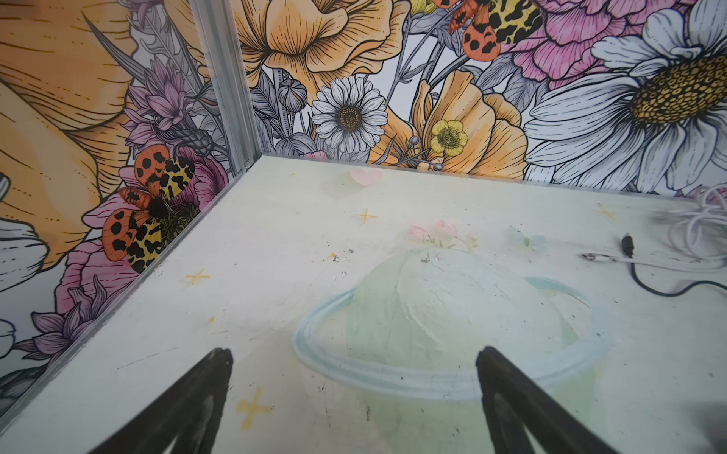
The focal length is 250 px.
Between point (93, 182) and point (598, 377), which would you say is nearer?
point (598, 377)

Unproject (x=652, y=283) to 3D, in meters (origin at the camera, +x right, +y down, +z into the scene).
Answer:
(0.303, 0.062, 0.260)

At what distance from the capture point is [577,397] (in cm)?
18.4

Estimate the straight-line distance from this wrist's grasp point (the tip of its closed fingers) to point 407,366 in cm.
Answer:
12.5

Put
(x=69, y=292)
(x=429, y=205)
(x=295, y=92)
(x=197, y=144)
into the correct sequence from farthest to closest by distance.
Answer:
(x=295, y=92)
(x=197, y=144)
(x=429, y=205)
(x=69, y=292)

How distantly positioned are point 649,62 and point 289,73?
19.24 inches

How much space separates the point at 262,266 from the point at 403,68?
326 millimetres

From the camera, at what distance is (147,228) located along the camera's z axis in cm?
31.4

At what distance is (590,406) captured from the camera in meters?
0.18

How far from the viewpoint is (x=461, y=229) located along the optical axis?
1.044ft

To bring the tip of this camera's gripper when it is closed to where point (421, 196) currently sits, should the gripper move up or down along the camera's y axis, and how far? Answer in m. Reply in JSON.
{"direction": "up", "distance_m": 0.081}

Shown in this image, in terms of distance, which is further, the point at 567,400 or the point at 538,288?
the point at 538,288

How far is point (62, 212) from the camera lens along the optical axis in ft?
0.75

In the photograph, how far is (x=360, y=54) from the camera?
37.9 cm

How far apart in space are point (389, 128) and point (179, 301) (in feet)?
1.20

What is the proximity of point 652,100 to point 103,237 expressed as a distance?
2.269 ft

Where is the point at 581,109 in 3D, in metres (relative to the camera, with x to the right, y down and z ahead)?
(0.326, -0.147, 0.367)

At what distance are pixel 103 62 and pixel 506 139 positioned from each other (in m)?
0.51

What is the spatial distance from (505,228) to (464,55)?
0.23 metres

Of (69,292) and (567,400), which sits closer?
(567,400)

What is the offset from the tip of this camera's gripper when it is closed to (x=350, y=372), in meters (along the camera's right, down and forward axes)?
(-0.003, 0.058, 0.099)

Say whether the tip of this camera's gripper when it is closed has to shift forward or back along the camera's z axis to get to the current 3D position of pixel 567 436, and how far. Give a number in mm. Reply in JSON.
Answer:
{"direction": "back", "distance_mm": 36}

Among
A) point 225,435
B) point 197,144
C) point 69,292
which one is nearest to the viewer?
point 225,435

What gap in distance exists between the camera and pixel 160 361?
19.7 cm

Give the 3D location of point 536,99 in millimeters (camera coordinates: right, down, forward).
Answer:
(264, -161, 370)

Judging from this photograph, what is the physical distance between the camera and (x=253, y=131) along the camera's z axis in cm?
47.0

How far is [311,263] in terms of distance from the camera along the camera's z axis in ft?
0.89
